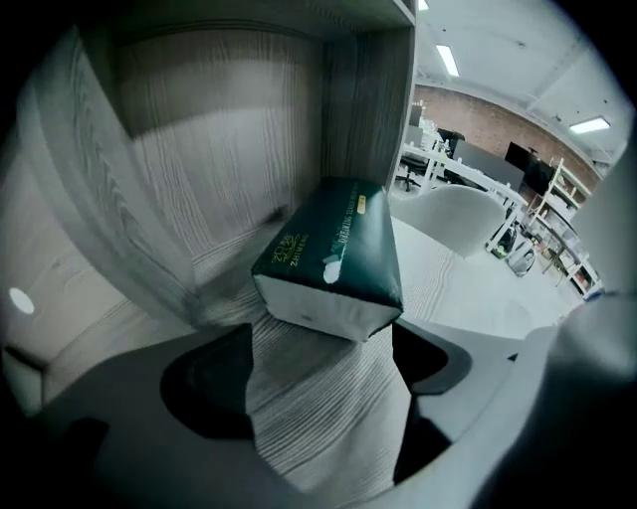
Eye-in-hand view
I'd like the distance from the camera to the point at <452, 283>. No need to be exact. Reply in plain English.
I'd estimate 17 centimetres.

Please compare the point at <217, 281> and the pack at <332, 263> and say which is nearer to the camera. Reply in plain English.
Looks like the pack at <332, 263>.

Checking: how far is the point at <209, 254> from my camera right now? No need to be exact. Reply in plain English.
19 centimetres, roughly.

Please determine how far apart the point at <209, 254> and the point at <438, 141> are. No need to be exact. Reply in plain English.
Estimated: 256 centimetres.

